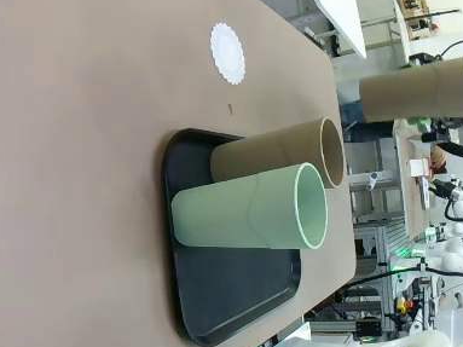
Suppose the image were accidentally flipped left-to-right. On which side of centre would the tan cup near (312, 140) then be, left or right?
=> left
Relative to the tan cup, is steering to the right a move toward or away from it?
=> toward
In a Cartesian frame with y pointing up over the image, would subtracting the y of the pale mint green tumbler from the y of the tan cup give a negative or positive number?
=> positive
